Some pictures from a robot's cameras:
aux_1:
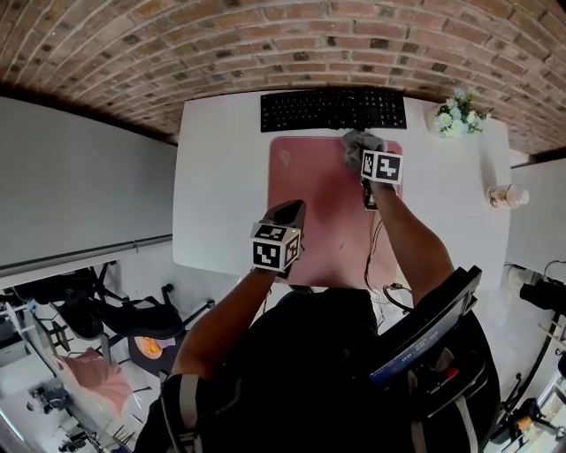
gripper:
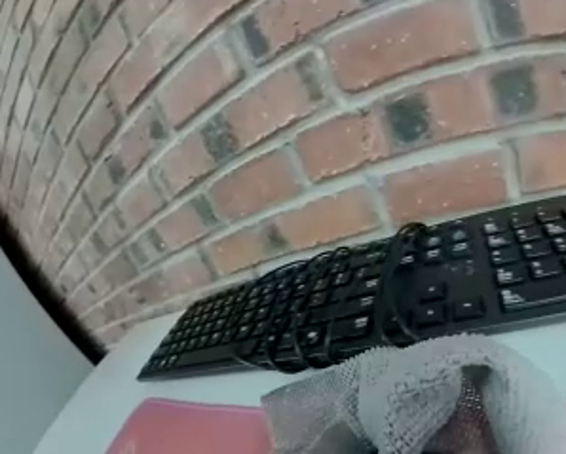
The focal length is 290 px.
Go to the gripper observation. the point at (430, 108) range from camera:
0.204 meters.
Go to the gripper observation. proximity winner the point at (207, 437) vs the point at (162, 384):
The point at (207, 437).
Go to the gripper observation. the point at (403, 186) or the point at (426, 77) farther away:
The point at (403, 186).
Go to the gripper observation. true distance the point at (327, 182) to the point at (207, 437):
0.227 meters.
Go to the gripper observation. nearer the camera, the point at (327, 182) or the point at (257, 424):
The point at (257, 424).
